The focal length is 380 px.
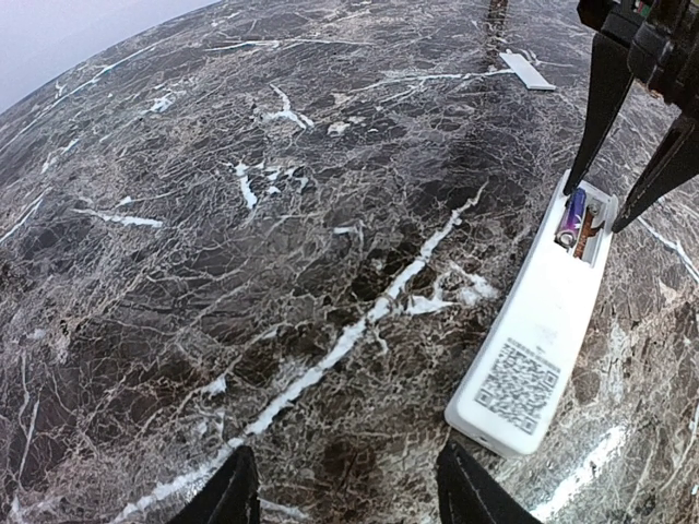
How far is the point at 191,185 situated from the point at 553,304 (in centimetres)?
20.2

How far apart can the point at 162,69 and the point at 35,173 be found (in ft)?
0.516

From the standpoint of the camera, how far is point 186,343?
0.157 meters

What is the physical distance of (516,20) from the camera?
337mm

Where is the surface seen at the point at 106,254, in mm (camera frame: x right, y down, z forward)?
(-135, -5, 188)

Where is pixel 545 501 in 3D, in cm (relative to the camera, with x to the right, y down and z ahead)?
(8.0, 9.3, 11.1)

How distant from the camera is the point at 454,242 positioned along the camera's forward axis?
0.178 meters

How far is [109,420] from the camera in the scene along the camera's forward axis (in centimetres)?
13.8

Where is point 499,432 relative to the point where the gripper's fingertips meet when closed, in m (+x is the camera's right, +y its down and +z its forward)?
(0.051, 0.003, 0.017)

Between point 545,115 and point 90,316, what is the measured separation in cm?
32.2

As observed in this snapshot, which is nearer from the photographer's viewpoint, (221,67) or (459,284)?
(459,284)

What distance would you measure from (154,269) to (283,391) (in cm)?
9.6

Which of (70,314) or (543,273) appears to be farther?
(70,314)

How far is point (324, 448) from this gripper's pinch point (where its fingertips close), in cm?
4.3

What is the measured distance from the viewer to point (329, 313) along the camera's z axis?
162mm

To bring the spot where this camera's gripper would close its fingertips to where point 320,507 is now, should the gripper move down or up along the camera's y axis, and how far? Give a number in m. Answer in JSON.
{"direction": "down", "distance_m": 0.037}

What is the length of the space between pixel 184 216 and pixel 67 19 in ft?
1.415

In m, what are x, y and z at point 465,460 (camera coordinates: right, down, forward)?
(0.030, 0.047, 0.077)

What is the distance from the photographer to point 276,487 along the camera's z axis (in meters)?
0.124

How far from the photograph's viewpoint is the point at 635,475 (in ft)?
0.357

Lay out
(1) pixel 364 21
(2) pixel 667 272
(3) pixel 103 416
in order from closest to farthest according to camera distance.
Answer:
(3) pixel 103 416 → (2) pixel 667 272 → (1) pixel 364 21

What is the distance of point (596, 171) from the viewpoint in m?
0.201

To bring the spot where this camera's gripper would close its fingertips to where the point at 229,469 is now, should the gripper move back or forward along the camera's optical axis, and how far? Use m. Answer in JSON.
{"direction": "back", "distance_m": 0.017}

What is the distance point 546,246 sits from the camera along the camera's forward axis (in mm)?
149

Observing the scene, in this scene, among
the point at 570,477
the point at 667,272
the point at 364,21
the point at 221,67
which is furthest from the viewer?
the point at 364,21

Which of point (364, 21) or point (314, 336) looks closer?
point (314, 336)

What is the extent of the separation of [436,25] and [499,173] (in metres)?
0.223
